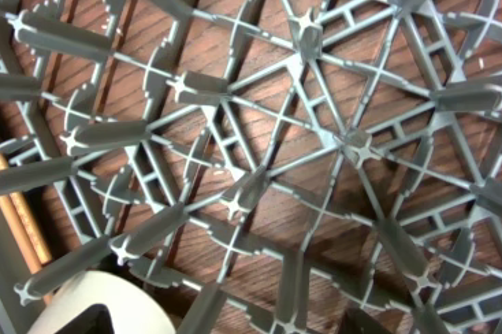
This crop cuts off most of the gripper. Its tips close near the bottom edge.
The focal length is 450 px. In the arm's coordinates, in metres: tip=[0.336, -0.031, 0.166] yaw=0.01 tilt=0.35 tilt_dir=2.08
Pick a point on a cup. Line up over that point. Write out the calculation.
Cup: pixel (131, 320)
Going straight down, the gripper lands at: (273, 194)
Gap right in the picture ≈ -0.066 m
Gap up in the picture ≈ -0.058 m
Picture right, in the arm's axes = (cos(yaw), sin(yaw)) = (cos(0.01), sin(0.01)) = (1.000, 0.010)
Picture up, in the arm's axes = (-sin(yaw), cos(yaw)) = (-0.010, 1.000)
Move = gap right × picture right + gap up × picture up = -0.066 × (1.000, 0.010) + (-0.058) × (-0.010, 1.000) = (-0.065, -0.059) m
Goal = tip + move = (0.336, -0.031) + (-0.065, -0.059) = (0.271, -0.090) m
Distance to move = √((-0.065)² + (-0.059)²) = 0.088 m
Lined up before moving (within 0.02 m)? 0.088 ≥ 0.02, so no
